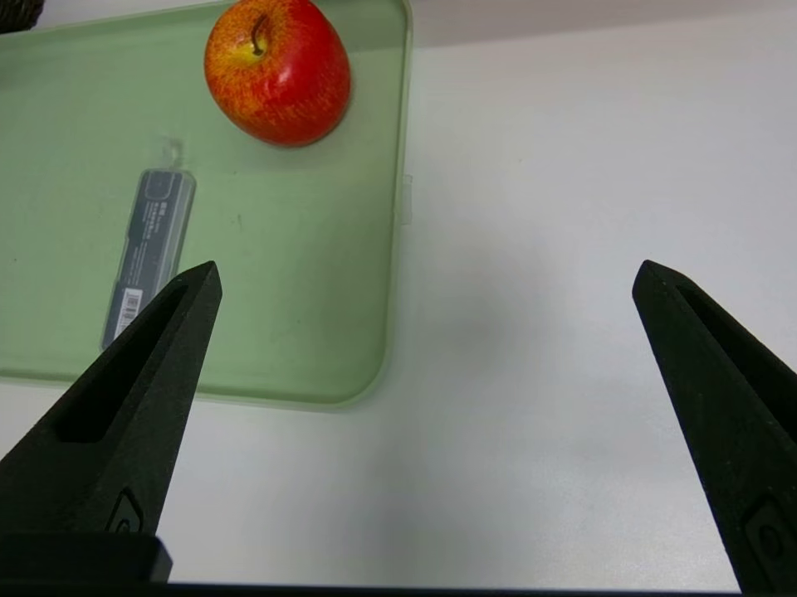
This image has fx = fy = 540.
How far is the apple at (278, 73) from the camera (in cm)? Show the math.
True size: about 7.9 cm
Edges: (205, 73), (349, 73)
Size in pixels = 349 - 205 = 144 px
Depth = focal length * true size / size in pixels = 540 * 7.9 / 144 = 29.6 cm
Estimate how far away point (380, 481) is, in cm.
29.3
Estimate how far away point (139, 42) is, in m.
0.399
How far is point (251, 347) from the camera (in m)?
0.327
